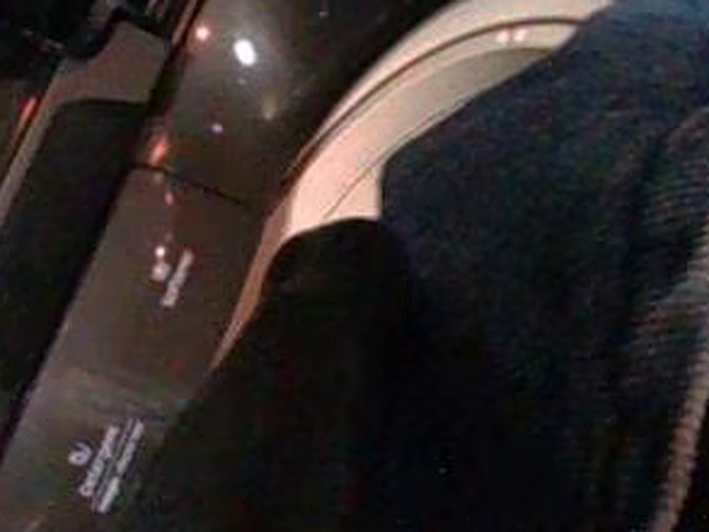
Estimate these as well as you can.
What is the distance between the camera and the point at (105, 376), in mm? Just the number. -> 500
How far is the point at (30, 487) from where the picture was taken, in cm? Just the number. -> 48.3
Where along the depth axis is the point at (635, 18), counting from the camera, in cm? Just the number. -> 12.3
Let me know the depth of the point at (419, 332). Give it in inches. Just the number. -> 3.7
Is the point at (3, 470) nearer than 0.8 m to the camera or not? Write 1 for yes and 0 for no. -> 1
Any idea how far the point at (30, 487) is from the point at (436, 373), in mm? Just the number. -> 434
